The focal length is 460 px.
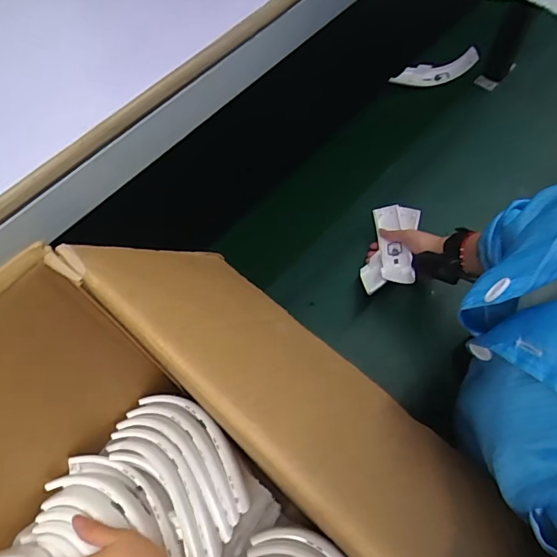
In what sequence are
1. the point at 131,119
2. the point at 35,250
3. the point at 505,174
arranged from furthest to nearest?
the point at 505,174 > the point at 131,119 > the point at 35,250

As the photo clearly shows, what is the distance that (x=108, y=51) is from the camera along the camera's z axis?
1.489 ft

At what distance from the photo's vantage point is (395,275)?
2.287ft

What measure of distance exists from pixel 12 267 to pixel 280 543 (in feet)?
1.22

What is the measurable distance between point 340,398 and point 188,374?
11.2 centimetres

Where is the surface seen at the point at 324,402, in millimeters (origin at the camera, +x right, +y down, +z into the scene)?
(29, 80, 294)

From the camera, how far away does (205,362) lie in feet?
0.89

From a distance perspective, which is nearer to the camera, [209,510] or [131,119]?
[131,119]

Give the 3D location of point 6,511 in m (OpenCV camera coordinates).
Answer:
(-0.279, 0.239, 0.468)

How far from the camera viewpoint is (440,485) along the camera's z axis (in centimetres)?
32.2

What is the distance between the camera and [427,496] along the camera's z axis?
0.957 ft

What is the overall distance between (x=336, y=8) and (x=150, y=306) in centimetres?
34.8

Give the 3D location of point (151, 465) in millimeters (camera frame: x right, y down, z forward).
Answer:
(-136, 199, 488)

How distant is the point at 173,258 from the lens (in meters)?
0.40

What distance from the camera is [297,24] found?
41.7 cm

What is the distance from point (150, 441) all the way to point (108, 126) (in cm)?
34.1

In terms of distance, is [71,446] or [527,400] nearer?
[527,400]

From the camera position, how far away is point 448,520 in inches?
11.06

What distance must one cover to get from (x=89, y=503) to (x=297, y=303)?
38.8cm

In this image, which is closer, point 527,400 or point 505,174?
point 527,400

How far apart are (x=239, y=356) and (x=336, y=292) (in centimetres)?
46.7

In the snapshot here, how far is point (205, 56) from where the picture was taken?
35.1 cm

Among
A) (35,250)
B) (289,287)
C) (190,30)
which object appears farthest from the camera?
(289,287)
